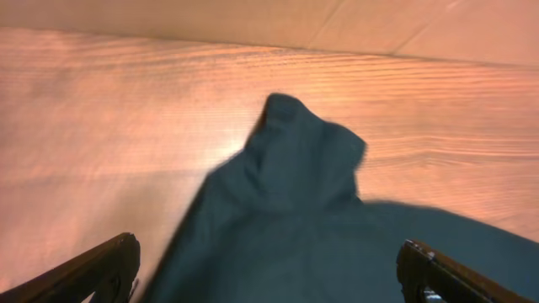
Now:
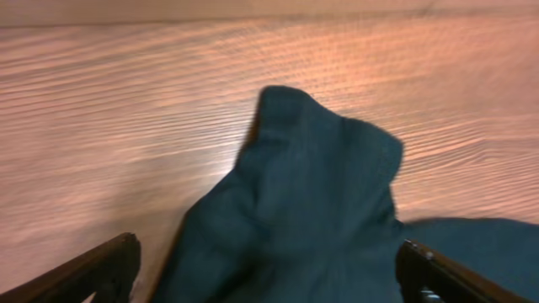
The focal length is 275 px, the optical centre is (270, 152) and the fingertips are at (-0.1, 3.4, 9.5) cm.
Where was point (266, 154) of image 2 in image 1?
[268, 139]
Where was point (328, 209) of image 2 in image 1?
[309, 182]
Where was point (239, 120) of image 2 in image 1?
[251, 114]
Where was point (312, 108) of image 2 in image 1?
[303, 112]
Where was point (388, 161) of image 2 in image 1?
[355, 154]
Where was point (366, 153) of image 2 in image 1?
[339, 148]
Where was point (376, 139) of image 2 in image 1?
[348, 138]
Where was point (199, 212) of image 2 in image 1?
[218, 172]
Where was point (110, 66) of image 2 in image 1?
[162, 67]
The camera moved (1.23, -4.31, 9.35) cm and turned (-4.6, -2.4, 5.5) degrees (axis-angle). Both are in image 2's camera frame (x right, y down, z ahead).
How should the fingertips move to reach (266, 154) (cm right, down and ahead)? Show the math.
Same point in image 1: (268, 139)
Lens distortion: small
With the camera's turn undone = (268, 139) rotated by (4.6, 2.4, -5.5) degrees = (277, 116)
Shift in y = 116 − 154 = -38 px
Pixels from centre = 116 − 152 = -36 px
Depth = (focal length × move down − pixels from centre × move ahead) ÷ shift = (275 × (-4.31) − (-36) × 9.35) ÷ (-38) = (-1185.25 − (-336.6)) ÷ (-38) = -848.65 ÷ (-38) = 22.3 cm
Right of the camera = (x − centre x) × depth ÷ focal length = (266 − 270) × 22.3 ÷ 275 = -0.3 cm
Down from the camera = (y − centre y) × depth ÷ focal length = (154 − 152) × 22.3 ÷ 275 = 0.2 cm
From the fingertips = (right, down, depth) − fingertips = (-0.3, 0.2, 22.3) − (-0.1, 3.4, 9.5) = (-0.2, -3.2, 12.8) cm
Between the fingers? no
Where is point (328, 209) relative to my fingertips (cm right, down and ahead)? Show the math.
Same point in image 1: (309, 182)
Lens distortion: small
With the camera's turn undone = (309, 182) rotated by (4.6, 2.4, -5.5) degrees = (322, 156)
Shift in y = 156 − 209 = -53 px
Pixels from centre = 156 − 152 = 4 px
Depth = (focal length × move down − pixels from centre × move ahead) ÷ shift = (275 × (-4.31) − 4 × 9.35) ÷ (-53) = (-1185.25 − 37.4) ÷ (-53) = -1222.65 ÷ (-53) = 23.1 cm
Right of the camera = (x − centre x) × depth ÷ focal length = (328 − 270) × 23.1 ÷ 275 = 4.9 cm
Down from the camera = (y − centre y) × depth ÷ focal length = (209 − 152) × 23.1 ÷ 275 = 4.8 cm
From the fingertips = (right, down, depth) − fingertips = (4.9, 4.8, 23.1) − (-0.1, 3.4, 9.5) = (5.0, 1.4, 13.6) cm
Between the fingers? no
